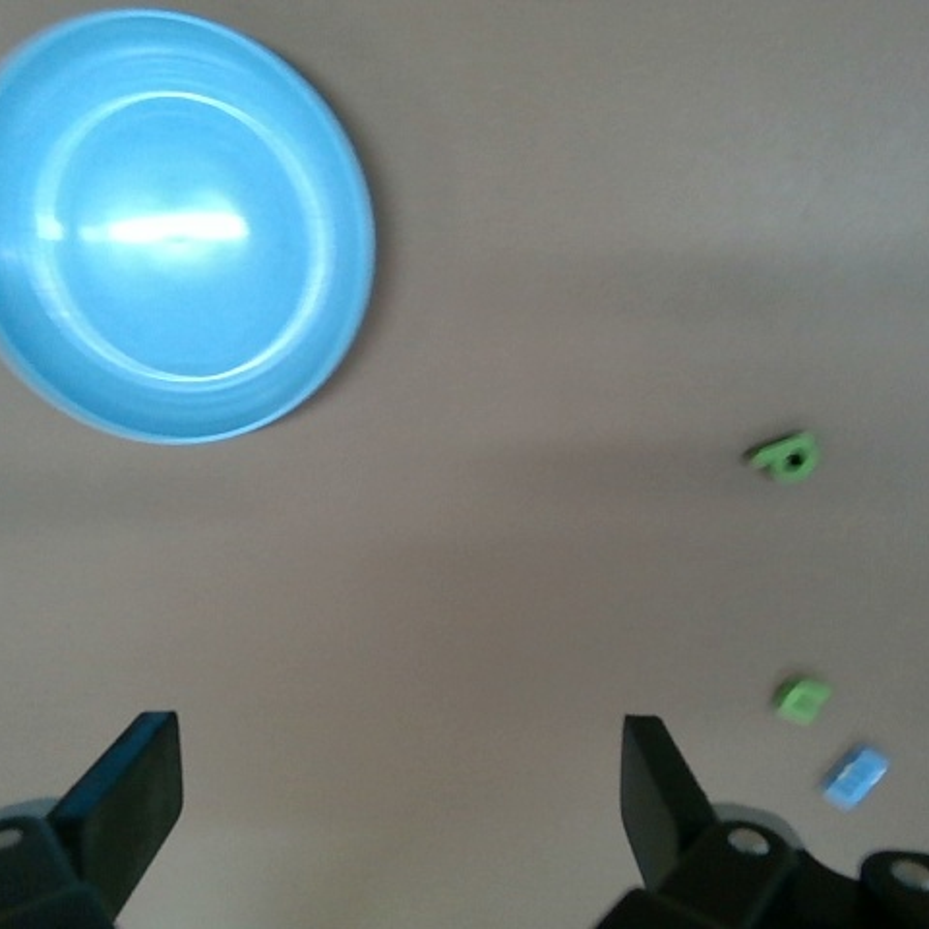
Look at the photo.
Input: The gripper needs to line up with the blue plate near x=159, y=213; what side-to-side move does that take, in mm? Format: JSON Positive means right.
Output: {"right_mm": -133}
Input: find the forward offset of the blue plate near x=159, y=213 from the fingertips along the approach axis
Answer in mm. Format: JSON
Output: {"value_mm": 223}
